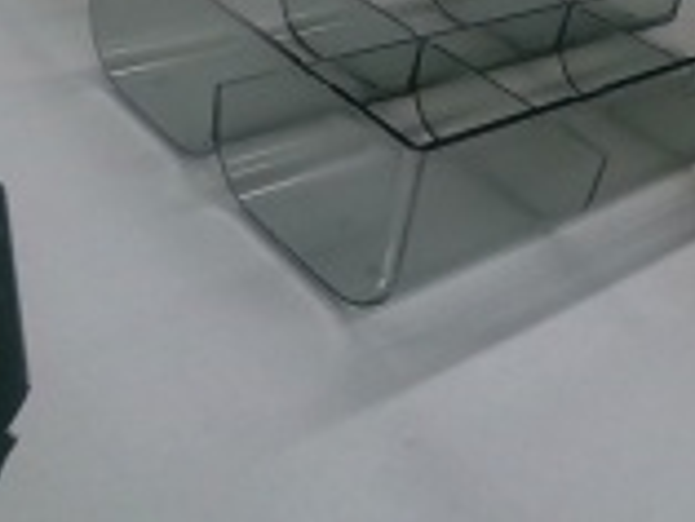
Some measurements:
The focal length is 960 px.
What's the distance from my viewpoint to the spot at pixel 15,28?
~27.1 centimetres.
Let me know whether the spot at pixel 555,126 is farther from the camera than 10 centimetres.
Yes.
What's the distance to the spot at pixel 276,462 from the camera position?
~16.5 centimetres.
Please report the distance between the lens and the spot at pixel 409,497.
~16.3 centimetres.
